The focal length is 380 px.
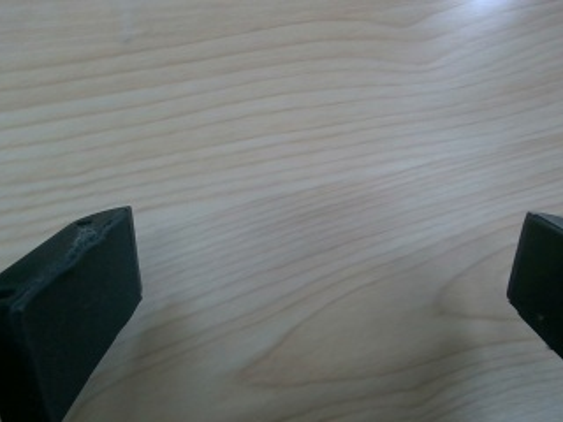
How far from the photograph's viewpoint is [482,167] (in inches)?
5.17

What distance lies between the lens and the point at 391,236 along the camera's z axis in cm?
11.7

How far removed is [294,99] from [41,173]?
0.299 feet

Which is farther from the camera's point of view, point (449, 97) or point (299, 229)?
point (449, 97)

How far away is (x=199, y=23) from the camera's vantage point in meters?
0.167

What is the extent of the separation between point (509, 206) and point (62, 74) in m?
0.170

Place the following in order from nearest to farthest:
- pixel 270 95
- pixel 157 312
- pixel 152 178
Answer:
1. pixel 157 312
2. pixel 152 178
3. pixel 270 95

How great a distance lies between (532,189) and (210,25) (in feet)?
0.469

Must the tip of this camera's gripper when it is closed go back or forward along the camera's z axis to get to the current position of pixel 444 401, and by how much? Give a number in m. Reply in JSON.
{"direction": "back", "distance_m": 0.019}

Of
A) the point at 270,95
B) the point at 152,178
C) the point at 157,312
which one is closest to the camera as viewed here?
the point at 157,312

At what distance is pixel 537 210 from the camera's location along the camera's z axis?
0.405ft

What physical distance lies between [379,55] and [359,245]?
0.090 metres

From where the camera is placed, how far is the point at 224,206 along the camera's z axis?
4.77 inches

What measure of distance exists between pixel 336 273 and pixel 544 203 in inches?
2.98

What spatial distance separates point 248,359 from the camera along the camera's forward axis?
0.325ft

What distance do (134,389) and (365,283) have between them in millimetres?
67

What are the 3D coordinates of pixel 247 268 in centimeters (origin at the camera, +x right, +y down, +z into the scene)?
(-1.0, 1.7, 11.1)

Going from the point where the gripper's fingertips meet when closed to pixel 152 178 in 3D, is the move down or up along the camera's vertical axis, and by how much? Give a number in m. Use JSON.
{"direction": "up", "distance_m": 0.018}

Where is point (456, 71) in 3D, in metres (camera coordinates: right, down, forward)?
(0.073, -0.058, 0.156)

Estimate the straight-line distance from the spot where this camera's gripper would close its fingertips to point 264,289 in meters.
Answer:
0.023

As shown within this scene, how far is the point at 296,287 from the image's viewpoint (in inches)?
4.28

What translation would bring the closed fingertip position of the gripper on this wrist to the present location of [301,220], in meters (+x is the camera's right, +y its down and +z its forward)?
(-0.005, -0.005, 0.006)

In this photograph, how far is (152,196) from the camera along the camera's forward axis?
0.402 feet

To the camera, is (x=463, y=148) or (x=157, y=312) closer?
(x=157, y=312)

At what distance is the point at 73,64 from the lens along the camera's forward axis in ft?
0.499

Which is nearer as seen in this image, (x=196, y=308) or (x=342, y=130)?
(x=196, y=308)

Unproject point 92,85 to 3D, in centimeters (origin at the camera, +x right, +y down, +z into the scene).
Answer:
(-7.2, -4.8, 14.7)
